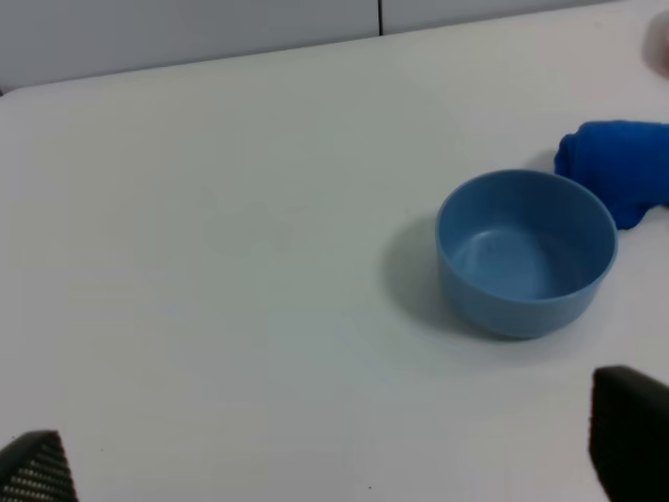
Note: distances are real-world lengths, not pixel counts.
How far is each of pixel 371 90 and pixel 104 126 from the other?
0.259 metres

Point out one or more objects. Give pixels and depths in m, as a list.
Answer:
- blue bowl [527, 252]: 0.460 m

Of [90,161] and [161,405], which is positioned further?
[90,161]

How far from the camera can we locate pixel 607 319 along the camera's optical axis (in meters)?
0.432

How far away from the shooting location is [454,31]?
26.69 inches

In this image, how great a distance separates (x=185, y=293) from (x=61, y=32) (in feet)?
1.107

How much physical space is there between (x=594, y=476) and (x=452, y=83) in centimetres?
38.8

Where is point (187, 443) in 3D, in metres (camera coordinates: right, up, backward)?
(-0.089, -0.120, -0.393)

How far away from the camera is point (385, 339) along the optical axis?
0.433 meters

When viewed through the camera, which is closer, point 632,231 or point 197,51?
point 632,231

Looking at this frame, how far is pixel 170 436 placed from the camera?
15.61 inches

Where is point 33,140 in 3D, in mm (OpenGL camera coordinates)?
(-282, 101, -605)

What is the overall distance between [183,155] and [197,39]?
15.7 centimetres

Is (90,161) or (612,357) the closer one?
(612,357)

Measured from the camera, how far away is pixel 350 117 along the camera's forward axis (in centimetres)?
59.5

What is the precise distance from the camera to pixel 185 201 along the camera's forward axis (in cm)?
53.5

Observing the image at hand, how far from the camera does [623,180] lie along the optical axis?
452mm

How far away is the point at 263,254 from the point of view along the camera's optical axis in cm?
49.0
